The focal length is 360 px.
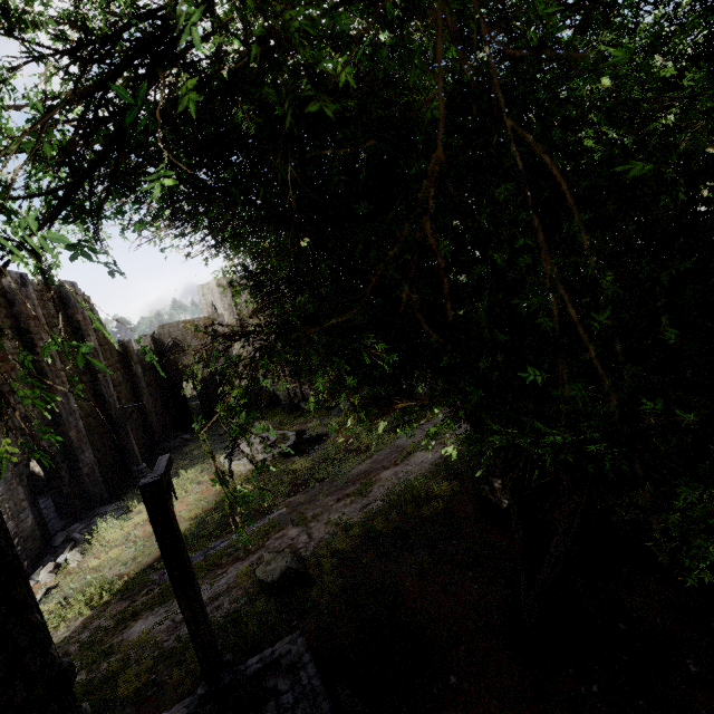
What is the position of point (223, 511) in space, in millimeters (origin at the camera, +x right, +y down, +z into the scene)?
(-5523, 6401, 14789)

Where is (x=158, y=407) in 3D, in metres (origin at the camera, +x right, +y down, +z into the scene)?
(-16.66, 4.27, 30.03)

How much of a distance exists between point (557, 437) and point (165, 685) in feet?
35.5

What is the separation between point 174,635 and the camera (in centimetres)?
930

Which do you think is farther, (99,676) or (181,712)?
(99,676)

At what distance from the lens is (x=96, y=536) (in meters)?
15.1

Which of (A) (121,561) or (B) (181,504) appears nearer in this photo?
(A) (121,561)

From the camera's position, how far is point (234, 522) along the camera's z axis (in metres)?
13.9

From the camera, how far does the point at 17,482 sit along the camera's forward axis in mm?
14070

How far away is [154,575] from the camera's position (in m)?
11.9

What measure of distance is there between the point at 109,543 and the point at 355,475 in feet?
34.1

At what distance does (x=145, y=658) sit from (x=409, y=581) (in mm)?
6810

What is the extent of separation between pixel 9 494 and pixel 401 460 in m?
15.3

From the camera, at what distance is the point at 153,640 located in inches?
364

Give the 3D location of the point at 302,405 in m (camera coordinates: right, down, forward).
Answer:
(-4.12, 3.69, 27.16)

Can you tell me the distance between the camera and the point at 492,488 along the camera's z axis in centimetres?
1092

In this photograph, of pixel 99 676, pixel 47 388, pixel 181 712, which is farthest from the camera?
pixel 47 388

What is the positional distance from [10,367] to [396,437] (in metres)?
17.7

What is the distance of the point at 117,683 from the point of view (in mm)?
8258

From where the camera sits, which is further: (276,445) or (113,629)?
(276,445)

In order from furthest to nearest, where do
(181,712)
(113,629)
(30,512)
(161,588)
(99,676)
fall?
(30,512) > (161,588) > (113,629) > (99,676) > (181,712)

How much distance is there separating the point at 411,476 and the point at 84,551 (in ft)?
43.9

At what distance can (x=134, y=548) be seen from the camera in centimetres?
1369
